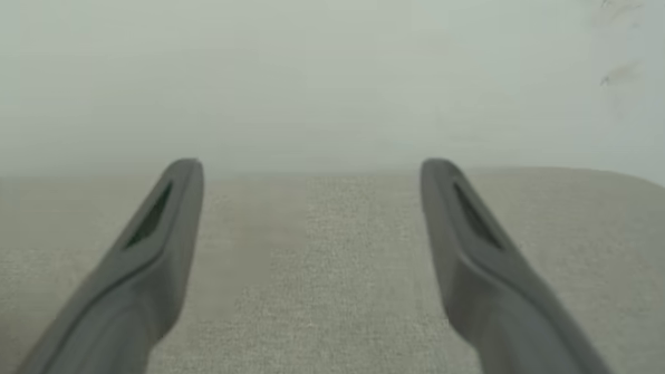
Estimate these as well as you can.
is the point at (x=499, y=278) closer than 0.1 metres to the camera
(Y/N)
Y
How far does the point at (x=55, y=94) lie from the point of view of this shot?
0.651 metres from the camera.
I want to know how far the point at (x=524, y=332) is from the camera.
I'd estimate 0.075 metres.
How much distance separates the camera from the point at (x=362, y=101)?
0.664 metres or so.
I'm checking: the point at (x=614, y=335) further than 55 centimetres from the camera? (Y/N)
N
